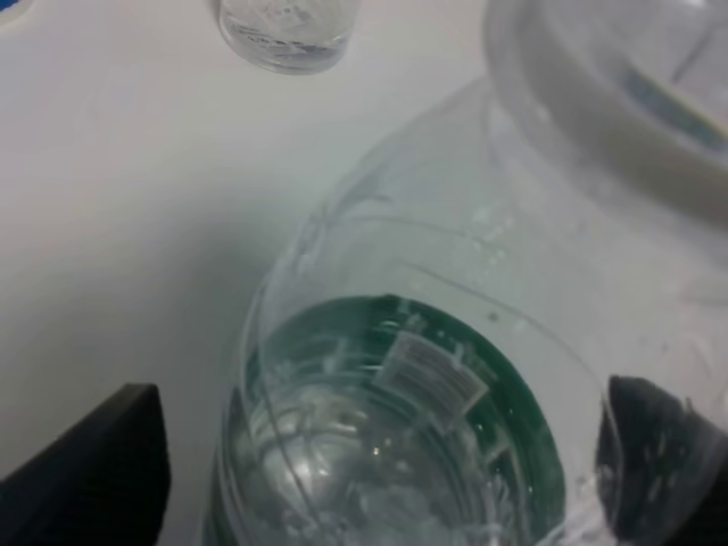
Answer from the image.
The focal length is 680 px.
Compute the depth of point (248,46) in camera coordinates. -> 26.4cm.
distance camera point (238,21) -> 26.1cm.
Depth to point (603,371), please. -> 22.3cm.
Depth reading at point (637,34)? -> 35.1cm.
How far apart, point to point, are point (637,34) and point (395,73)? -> 14.5cm.
